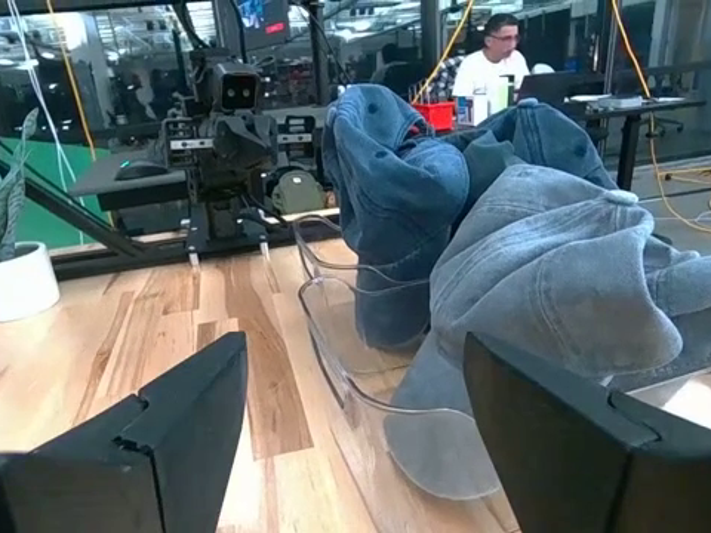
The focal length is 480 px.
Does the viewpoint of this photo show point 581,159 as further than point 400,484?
Yes

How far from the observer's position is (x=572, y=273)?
0.229 m

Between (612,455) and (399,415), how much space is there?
0.161 m

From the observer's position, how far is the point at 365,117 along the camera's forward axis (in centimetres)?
46.0

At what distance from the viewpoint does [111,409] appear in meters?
0.066

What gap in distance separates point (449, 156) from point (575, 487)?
34.1cm

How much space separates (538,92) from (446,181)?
2.627 m

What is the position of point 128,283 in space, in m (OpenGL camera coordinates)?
(-0.325, -0.024, -0.661)

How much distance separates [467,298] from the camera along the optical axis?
281 mm

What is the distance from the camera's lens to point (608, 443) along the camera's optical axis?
0.211 ft

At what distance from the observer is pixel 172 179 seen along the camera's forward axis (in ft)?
3.614

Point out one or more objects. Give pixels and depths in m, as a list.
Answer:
- darker blue hat (391, 176): 0.363 m
- paler grey-blue hat (576, 282): 0.227 m

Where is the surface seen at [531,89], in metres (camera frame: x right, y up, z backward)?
(0.939, 0.954, -2.659)

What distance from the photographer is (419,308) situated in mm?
403

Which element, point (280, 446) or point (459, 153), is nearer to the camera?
point (280, 446)

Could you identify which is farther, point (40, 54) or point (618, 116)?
point (40, 54)

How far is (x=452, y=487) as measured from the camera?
28.3 centimetres

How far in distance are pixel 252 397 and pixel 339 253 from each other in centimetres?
34.4
